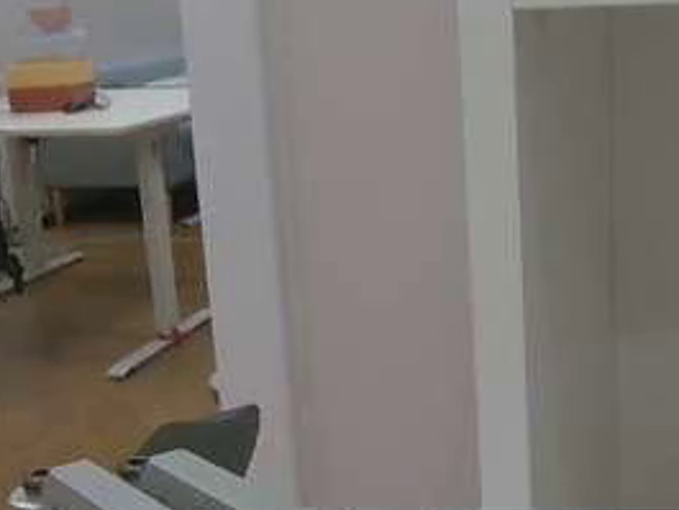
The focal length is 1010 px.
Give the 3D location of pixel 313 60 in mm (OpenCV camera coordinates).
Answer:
(-15, -118, 605)

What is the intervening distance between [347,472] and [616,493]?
0.185 m

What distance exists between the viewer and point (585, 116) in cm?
45.7

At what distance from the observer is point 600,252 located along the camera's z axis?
51.3 cm

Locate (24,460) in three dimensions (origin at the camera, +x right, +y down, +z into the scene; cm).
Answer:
(-73.3, 47.7, 247.9)

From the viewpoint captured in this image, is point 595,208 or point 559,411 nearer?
point 559,411

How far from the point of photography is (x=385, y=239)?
622 millimetres

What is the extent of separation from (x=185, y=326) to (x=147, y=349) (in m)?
0.196

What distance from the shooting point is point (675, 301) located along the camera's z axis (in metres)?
0.551

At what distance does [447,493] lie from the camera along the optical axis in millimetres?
663

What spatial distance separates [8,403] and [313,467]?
2.340 metres

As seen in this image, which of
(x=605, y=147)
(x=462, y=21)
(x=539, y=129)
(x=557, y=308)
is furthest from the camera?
(x=605, y=147)

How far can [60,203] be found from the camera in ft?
15.949

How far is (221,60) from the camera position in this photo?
61.4 centimetres

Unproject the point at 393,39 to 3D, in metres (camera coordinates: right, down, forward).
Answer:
(0.032, -0.126, 0.583)

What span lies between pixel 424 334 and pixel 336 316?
0.191ft

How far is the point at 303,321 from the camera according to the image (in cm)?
66.0

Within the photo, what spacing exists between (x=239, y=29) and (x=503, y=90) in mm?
318

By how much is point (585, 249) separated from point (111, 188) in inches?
181.81

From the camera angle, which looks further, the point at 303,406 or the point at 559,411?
the point at 303,406

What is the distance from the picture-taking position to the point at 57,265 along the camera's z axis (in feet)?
13.495

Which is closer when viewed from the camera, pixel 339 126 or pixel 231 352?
pixel 339 126

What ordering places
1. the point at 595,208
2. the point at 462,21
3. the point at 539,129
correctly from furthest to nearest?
the point at 595,208
the point at 539,129
the point at 462,21
